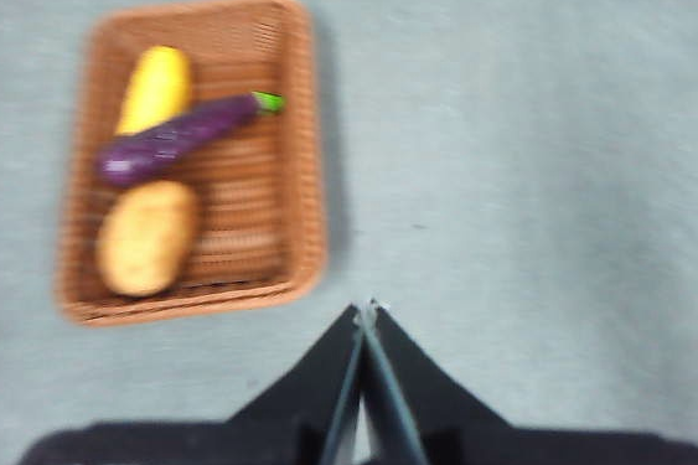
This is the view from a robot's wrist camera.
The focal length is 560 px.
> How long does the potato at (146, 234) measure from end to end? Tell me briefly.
close to 9.1 cm
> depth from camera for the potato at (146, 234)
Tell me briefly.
41.1 cm from the camera.
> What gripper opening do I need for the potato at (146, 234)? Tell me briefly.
6.4 cm wide.
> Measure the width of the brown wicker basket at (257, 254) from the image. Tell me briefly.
19.0 cm or so.
